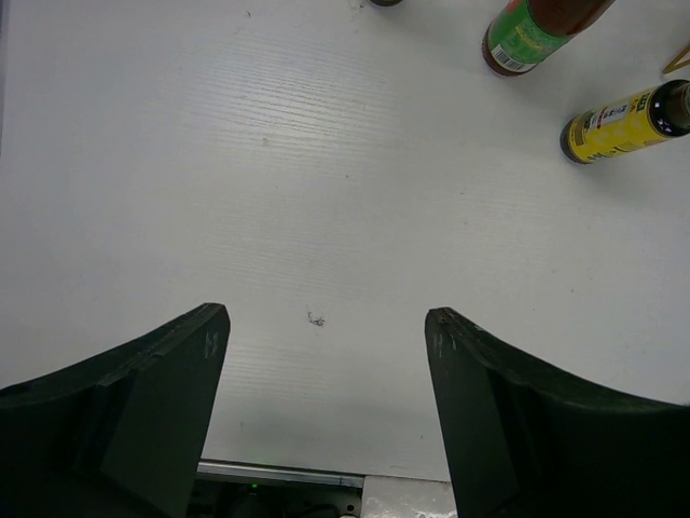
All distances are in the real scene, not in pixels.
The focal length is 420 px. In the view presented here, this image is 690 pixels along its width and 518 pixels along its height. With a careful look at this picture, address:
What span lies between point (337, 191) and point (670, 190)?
11.93 inches

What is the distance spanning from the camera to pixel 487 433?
9.1cm

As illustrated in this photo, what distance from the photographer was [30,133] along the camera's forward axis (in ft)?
1.150

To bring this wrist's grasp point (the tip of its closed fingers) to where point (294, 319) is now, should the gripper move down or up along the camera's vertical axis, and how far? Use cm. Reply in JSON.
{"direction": "down", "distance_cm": 3.1}

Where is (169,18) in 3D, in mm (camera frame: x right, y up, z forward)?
(-144, 207, 349)

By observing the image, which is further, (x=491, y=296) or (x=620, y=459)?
(x=491, y=296)

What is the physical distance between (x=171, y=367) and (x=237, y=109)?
306 millimetres

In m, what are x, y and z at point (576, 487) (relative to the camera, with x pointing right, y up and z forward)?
(0.035, -0.033, 0.061)

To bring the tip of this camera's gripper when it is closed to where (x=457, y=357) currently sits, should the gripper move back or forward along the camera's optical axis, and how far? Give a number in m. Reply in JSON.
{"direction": "back", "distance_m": 0.035}

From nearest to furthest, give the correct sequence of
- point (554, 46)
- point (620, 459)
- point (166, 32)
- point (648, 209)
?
1. point (620, 459)
2. point (554, 46)
3. point (166, 32)
4. point (648, 209)

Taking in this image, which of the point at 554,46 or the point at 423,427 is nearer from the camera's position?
the point at 554,46

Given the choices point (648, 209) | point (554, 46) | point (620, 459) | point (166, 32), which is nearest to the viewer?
point (620, 459)

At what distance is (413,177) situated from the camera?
0.368 metres

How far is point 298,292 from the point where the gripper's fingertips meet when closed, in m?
0.224

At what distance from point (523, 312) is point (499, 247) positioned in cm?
6.3

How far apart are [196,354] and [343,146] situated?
281mm

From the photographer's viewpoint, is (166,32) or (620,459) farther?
(166,32)

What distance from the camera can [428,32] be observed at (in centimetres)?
35.9

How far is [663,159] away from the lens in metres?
0.377

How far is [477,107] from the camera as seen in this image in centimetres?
36.6

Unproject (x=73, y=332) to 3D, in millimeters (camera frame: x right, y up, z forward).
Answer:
(-233, -58, 364)

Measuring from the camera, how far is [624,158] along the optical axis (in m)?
0.375

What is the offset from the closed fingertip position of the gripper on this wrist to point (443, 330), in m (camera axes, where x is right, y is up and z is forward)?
(0.037, -0.003, -0.020)

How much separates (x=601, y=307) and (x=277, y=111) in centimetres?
34.0

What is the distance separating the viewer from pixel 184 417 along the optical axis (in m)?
0.108

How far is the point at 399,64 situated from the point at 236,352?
0.943 feet

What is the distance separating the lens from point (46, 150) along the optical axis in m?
0.352
